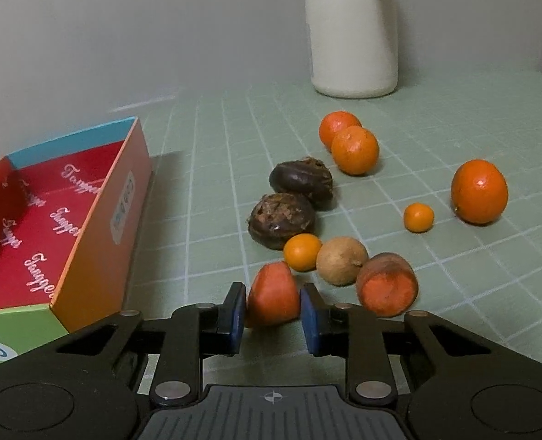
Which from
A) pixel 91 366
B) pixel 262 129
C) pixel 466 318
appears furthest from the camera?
pixel 262 129

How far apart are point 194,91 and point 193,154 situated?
0.239m

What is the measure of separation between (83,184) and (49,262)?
127mm

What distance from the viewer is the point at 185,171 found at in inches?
13.11

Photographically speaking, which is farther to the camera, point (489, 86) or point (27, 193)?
point (489, 86)

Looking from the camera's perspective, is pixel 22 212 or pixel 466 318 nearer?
pixel 466 318

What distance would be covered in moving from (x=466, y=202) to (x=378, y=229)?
0.211ft

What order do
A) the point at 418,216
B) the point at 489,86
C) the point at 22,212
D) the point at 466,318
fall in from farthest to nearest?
the point at 489,86 → the point at 22,212 → the point at 418,216 → the point at 466,318

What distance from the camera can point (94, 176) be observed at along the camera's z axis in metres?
0.333

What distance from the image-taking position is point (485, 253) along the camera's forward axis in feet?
0.624

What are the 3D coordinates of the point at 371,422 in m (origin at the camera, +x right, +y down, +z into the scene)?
(0.018, 0.037, 0.052)

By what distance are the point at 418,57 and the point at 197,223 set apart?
1.762 feet

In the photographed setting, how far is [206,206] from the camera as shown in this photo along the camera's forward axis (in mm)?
276

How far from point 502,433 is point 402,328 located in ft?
0.169

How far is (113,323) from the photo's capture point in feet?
0.291

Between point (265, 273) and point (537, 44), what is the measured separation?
846 millimetres

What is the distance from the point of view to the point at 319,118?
40.5 cm

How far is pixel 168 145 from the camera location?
1.298 ft

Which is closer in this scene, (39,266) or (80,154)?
(39,266)

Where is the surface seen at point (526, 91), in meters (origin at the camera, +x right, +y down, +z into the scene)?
(0.452, -0.224, 0.451)

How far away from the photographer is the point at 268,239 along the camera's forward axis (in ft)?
0.703

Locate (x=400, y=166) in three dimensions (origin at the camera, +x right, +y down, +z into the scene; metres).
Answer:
(0.116, -0.048, 0.291)

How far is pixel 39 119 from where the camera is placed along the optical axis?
0.518 m
